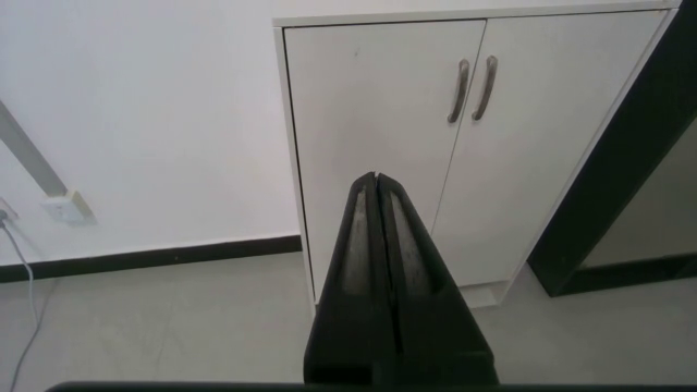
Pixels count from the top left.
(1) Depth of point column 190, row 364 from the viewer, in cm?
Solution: 76.6 centimetres from the camera.
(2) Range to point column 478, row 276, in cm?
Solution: 74.8 centimetres.
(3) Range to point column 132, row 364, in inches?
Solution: Its depth is about 30.2 inches.
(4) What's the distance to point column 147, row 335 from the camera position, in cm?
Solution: Close to 80.8 centimetres.
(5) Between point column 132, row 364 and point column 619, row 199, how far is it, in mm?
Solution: My estimate is 1029 millimetres.
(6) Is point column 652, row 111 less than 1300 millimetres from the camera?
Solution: yes
